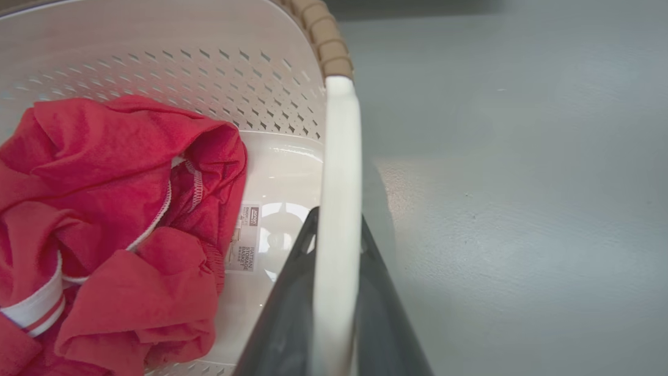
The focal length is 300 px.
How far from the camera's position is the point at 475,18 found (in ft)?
0.77

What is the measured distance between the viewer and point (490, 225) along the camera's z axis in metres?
0.20

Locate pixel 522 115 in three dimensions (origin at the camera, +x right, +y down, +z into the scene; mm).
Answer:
(140, -54, 221)

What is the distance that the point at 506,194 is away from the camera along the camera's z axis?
0.686 feet

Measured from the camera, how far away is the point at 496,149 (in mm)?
218

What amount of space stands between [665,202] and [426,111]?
172 mm

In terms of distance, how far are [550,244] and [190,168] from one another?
0.817 feet

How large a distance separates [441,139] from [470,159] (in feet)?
0.09

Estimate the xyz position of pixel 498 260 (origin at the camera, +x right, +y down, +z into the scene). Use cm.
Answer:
(11.3, 4.9, 19.8)

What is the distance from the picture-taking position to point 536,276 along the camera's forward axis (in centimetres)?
19.1

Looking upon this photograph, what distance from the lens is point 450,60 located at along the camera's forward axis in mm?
229

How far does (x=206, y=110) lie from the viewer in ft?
0.66

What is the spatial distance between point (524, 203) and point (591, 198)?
4.5cm

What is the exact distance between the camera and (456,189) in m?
0.21

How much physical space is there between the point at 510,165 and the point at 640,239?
3.73 inches

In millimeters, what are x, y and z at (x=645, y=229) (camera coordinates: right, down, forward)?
(206, 27, 182)

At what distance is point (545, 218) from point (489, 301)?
0.07m

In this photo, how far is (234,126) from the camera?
20.2 cm
